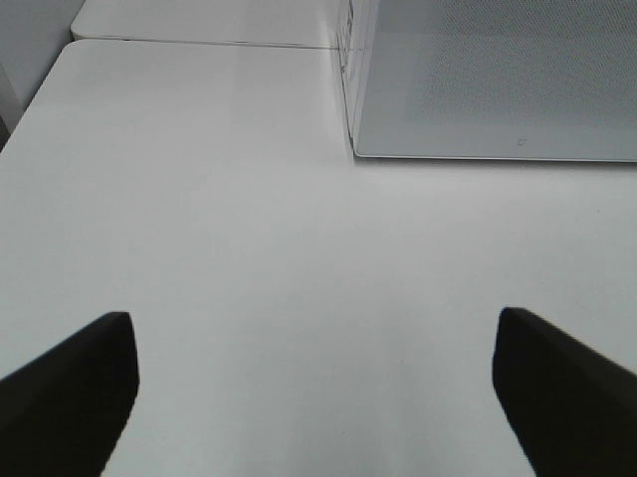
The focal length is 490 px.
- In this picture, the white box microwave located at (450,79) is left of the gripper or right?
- right
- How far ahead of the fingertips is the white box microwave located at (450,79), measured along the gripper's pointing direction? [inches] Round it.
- 14 in
